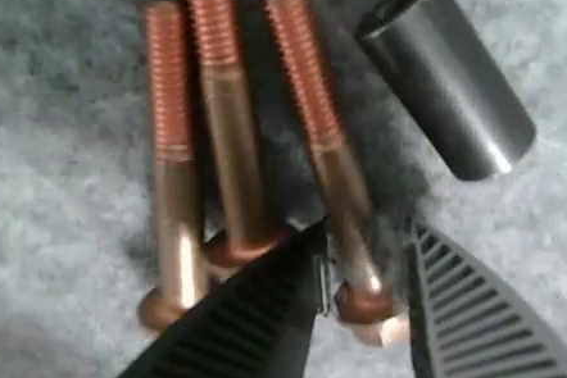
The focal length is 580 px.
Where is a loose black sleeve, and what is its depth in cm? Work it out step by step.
Location: (447, 78)
Endpoints: (408, 111), (489, 54)
Apparent span = √((489 − 408)² + (111 − 54)²) = 99 px
Actual span ≈ 1.7 cm
Depth = focal length × actual span / apparent span = 580 × 1.7 / 99 = 10.0 cm
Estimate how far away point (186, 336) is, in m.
0.094
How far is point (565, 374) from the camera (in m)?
0.083
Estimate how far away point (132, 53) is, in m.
0.113
